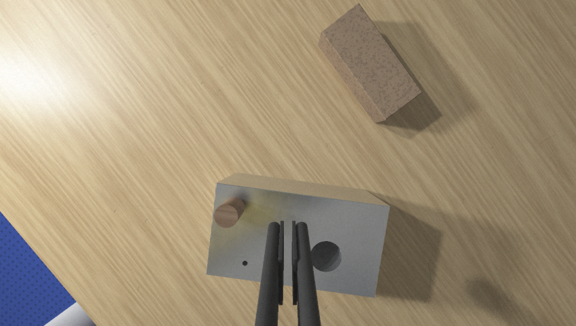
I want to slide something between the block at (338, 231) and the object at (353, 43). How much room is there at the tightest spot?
0.067 metres.
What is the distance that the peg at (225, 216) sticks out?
0.023 metres.
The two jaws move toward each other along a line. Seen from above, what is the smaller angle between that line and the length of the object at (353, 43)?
53°.
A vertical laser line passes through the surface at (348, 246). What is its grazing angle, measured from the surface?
90°.
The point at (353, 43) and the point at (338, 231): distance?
0.155 metres.
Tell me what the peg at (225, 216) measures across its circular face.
0.016 metres.
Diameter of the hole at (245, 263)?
0.004 metres.
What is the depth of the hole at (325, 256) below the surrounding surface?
0.041 metres.
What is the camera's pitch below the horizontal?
85°.
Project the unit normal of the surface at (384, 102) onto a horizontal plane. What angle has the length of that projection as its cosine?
90°.
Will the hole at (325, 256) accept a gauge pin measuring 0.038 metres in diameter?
Nope.
